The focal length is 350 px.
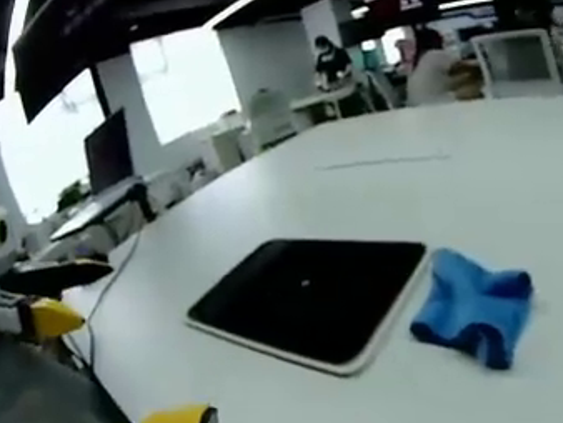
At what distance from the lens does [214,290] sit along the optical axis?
15.71 inches

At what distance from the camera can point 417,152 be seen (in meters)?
0.620

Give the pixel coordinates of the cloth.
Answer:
[475, 310]

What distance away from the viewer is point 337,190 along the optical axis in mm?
569

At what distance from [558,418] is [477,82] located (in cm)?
272.3

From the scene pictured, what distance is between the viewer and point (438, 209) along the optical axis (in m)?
0.382

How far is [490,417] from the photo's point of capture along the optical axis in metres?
0.139

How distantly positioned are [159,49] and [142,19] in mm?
702

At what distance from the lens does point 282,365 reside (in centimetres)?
24.9

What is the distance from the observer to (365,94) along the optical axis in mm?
4219

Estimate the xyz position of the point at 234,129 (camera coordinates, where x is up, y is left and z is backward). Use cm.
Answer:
(108.3, 65.9, -456.6)

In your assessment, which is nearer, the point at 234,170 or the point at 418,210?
the point at 418,210

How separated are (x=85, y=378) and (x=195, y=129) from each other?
552.1 centimetres

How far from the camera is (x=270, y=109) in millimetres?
3994

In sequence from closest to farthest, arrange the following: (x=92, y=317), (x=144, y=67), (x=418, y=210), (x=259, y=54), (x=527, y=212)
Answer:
(x=527, y=212)
(x=418, y=210)
(x=92, y=317)
(x=144, y=67)
(x=259, y=54)

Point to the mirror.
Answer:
(308,298)

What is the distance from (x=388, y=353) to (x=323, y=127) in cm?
118.9

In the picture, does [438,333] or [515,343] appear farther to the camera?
[438,333]

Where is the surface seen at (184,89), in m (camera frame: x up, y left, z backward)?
(1.988, 1.674, -5.394)
